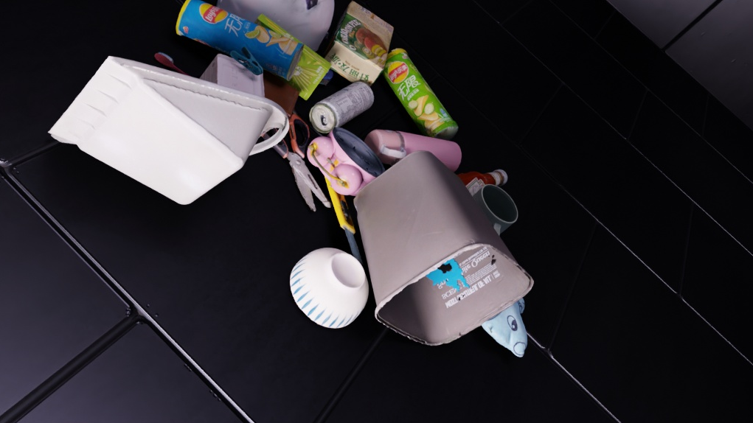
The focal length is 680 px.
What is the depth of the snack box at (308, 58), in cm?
123.0
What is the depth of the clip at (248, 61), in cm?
101.6
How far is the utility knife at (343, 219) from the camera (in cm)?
107.6
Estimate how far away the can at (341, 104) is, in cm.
125.5
